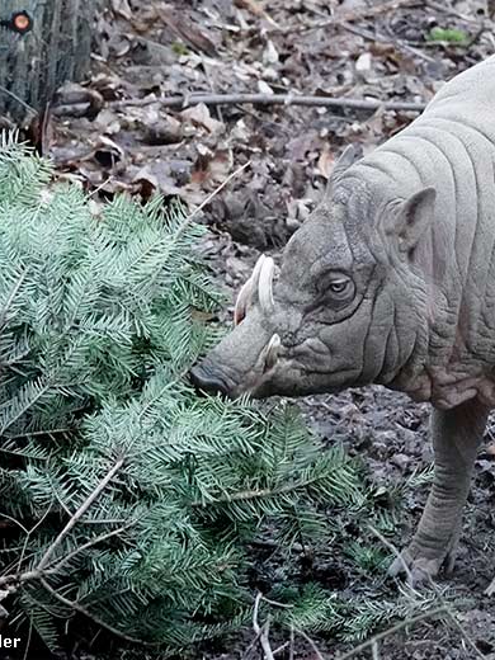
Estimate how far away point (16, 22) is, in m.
14.289
